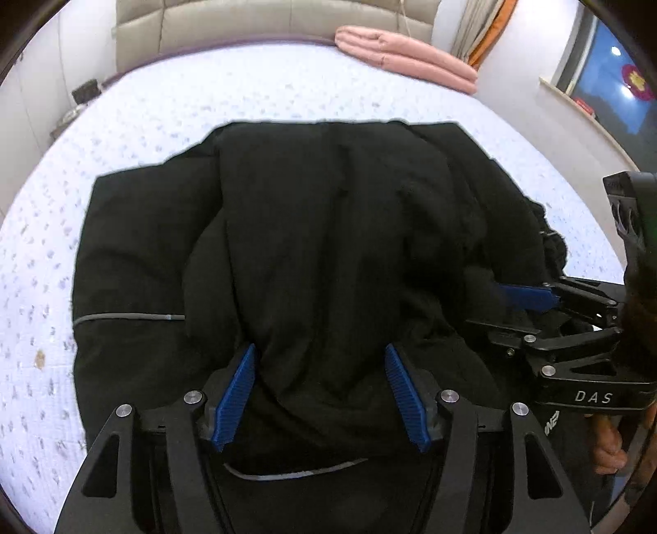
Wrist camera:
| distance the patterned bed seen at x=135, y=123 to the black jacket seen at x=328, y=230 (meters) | 0.458 |
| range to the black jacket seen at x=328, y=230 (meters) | 0.112 |
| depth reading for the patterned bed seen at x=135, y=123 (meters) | 0.287 |
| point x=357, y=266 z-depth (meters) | 0.108 |
